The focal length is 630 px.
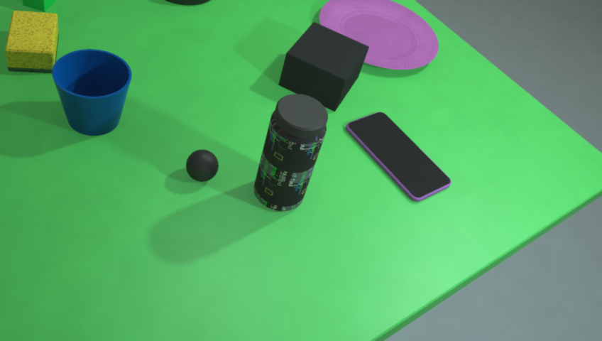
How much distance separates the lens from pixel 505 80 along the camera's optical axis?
1.084 meters

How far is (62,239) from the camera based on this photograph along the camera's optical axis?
0.686m

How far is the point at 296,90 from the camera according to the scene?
3.065 feet

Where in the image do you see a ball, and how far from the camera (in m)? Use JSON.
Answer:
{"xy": [201, 165], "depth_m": 0.756}

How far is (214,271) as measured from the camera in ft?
2.298

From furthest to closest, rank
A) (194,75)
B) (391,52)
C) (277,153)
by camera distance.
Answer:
(391,52)
(194,75)
(277,153)

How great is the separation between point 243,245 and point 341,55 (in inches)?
13.51

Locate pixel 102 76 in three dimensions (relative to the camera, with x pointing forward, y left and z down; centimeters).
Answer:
(81.2, 25.6, -12.1)

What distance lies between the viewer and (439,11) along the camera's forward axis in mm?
2429

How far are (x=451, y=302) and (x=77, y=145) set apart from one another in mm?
1030

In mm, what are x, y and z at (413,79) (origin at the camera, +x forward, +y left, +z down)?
(1028, -184, -149)

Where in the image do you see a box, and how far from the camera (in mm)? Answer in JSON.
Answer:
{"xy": [323, 65], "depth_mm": 897}

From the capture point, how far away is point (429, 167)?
88.0 cm

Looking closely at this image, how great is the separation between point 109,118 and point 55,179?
10.0cm

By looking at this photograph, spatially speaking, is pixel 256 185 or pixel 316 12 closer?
pixel 256 185

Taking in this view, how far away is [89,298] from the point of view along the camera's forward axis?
64.7 cm

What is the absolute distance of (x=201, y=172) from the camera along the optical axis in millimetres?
758

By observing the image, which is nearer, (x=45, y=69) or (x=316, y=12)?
(x=45, y=69)

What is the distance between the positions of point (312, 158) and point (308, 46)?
0.264m
